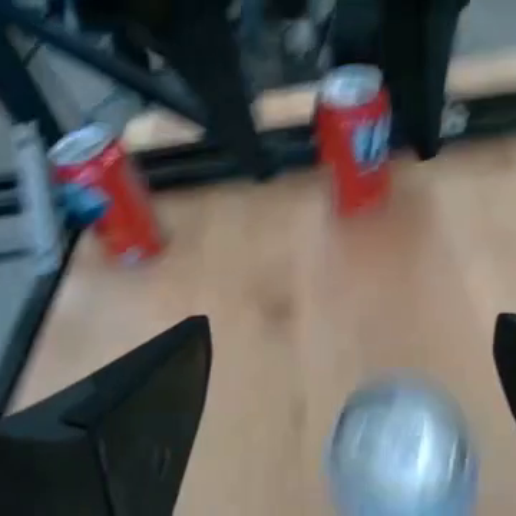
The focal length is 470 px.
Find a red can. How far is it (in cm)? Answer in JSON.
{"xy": [88, 156], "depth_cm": 36.4}
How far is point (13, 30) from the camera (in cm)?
40.2
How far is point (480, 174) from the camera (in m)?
0.47
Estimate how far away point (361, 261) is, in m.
0.40
